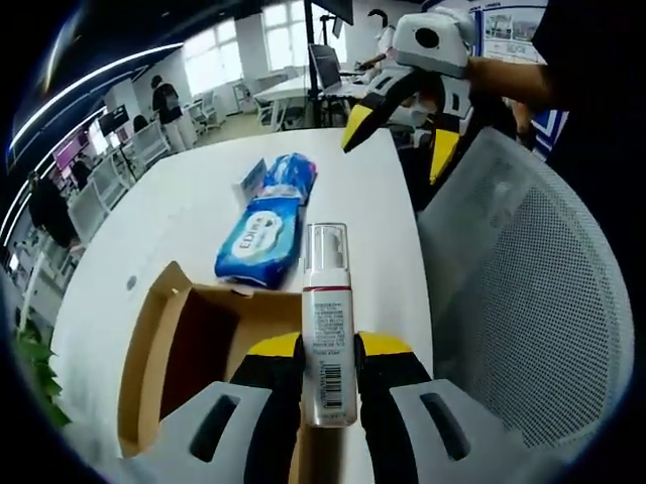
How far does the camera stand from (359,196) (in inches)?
16.92

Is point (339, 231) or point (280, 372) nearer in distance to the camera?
point (280, 372)

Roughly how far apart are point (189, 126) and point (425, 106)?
13.544 feet

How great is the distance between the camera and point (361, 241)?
35.1 centimetres

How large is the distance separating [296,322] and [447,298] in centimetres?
20.8

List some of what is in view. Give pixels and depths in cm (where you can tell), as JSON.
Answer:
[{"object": "open cardboard shoe box", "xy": [187, 352], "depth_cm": 17.8}, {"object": "blue wipes pack", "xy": [259, 225], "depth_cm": 34.8}, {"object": "white table", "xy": [182, 217], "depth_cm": 44.7}, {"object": "white pump bottle", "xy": [328, 320], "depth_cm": 10.2}, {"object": "grey mesh chair", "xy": [524, 292]}]

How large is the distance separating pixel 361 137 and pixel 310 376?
0.181 m

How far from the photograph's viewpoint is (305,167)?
1.453 feet

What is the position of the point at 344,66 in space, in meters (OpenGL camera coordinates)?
(0.286, 3.544, -3.278)

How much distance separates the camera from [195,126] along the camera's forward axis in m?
3.202

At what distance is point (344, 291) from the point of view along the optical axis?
108 millimetres

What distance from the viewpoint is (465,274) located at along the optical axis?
0.777ft

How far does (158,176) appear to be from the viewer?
26.27 inches

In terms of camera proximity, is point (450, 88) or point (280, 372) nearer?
point (280, 372)

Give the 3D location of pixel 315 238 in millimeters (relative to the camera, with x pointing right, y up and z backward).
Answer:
(-9, 1, -125)

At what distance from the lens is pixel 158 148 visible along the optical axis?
205.6cm

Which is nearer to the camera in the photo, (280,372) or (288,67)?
(280,372)

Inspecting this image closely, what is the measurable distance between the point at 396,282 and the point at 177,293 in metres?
0.322
